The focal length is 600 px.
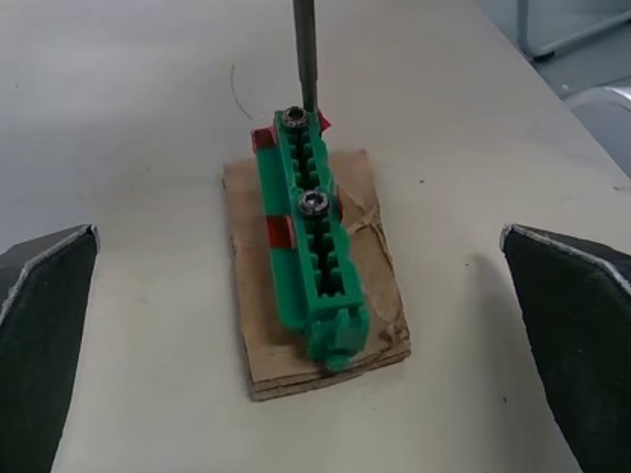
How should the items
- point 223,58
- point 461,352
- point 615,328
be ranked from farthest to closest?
point 223,58 → point 461,352 → point 615,328

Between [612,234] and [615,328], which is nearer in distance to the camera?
[615,328]

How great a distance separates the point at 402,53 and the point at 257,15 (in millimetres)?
41

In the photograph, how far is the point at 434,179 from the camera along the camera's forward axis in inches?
4.90

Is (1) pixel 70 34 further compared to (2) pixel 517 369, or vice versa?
(1) pixel 70 34

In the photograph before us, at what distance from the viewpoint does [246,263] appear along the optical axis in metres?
0.108

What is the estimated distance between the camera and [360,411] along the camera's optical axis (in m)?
0.095

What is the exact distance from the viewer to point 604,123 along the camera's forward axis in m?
0.285

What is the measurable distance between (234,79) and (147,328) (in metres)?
0.068

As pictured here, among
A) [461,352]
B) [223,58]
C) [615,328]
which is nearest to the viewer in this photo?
[615,328]

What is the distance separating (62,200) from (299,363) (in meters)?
0.060

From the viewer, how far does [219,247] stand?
113 mm

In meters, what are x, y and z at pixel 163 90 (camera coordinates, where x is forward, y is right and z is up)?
(0.139, -0.037, 0.035)

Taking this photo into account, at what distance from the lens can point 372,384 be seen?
98 millimetres

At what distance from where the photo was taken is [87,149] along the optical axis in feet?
0.415

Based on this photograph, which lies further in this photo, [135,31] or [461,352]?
[135,31]

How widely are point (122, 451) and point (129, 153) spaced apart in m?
0.064

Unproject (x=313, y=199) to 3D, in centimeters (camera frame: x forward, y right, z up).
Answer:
(10.0, -0.1, 0.6)

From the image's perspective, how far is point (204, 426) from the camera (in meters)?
0.092

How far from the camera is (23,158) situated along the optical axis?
12.4cm

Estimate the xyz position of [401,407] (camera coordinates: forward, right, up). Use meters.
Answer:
(0.096, 0.013, -0.027)

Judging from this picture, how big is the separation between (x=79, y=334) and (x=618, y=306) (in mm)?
76

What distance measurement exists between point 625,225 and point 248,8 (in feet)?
0.352
